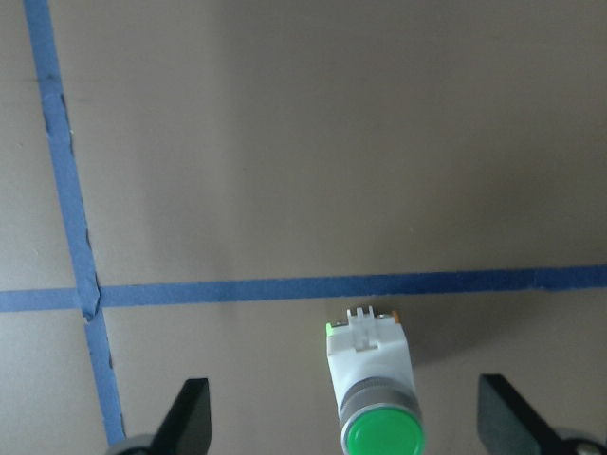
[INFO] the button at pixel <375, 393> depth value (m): 0.141
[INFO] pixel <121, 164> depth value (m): 0.182
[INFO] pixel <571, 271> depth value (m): 0.184
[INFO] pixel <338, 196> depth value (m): 0.181
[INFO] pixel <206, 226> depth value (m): 0.187
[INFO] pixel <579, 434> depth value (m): 0.201
